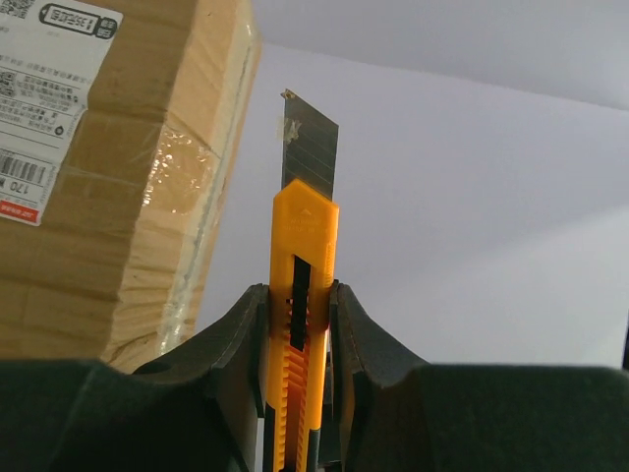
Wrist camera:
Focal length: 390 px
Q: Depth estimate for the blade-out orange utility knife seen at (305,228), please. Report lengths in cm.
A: Depth: 13 cm.
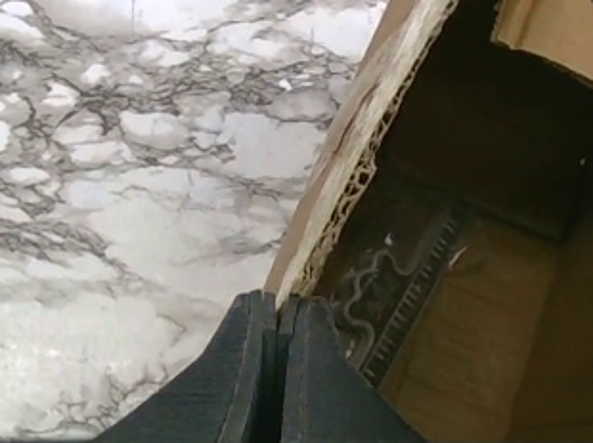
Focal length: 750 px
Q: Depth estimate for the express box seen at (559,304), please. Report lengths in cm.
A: Depth: 34 cm.
